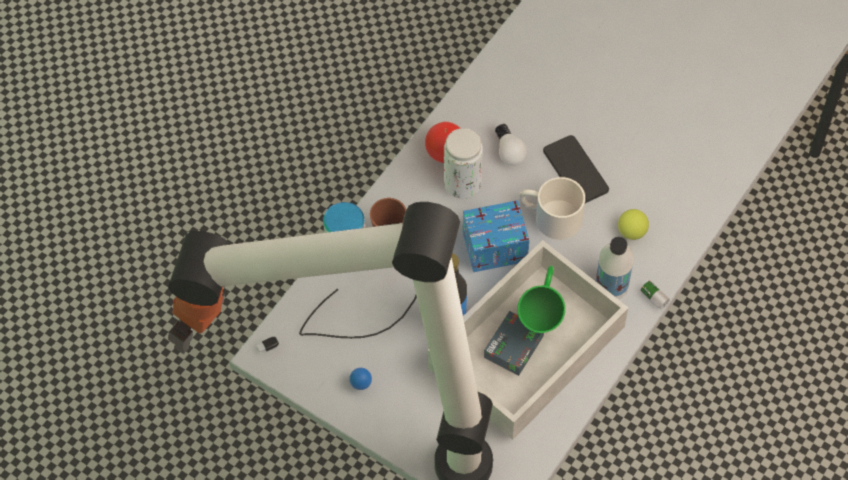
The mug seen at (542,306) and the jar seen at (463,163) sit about 30 cm from each other.
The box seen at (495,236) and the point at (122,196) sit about 144 cm from each other.
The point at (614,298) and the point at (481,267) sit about 26 cm from each other.
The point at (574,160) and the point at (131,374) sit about 130 cm from each other.
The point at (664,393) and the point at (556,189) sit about 95 cm from each other.
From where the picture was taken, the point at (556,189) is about 333 cm away.
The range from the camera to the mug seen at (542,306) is 319 cm.
